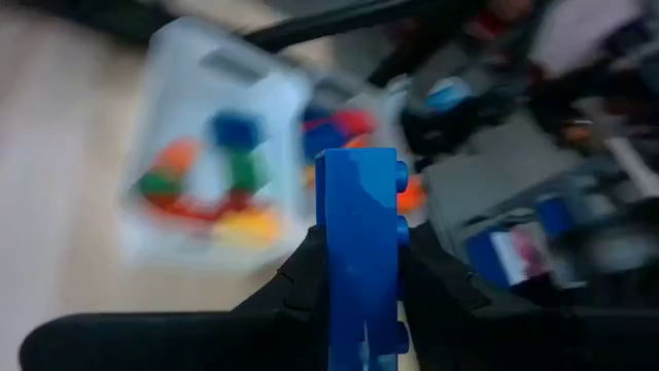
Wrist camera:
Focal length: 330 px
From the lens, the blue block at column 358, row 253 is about 9 centimetres away.
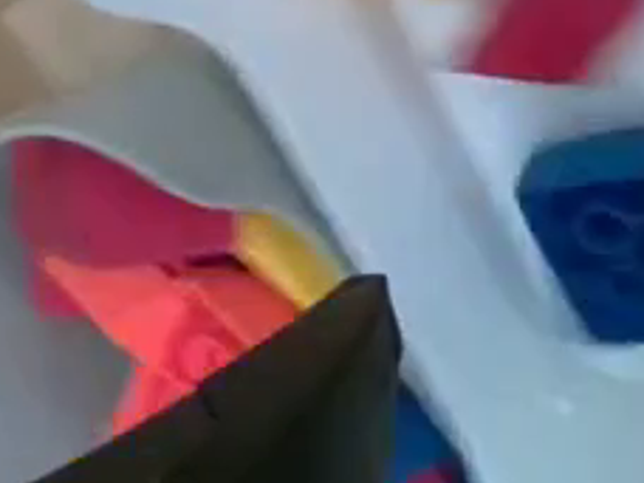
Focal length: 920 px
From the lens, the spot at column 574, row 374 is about 24 centimetres away.
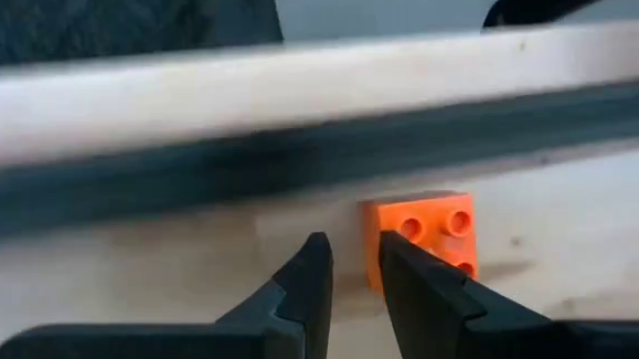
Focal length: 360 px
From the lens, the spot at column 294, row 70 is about 10 centimetres away.
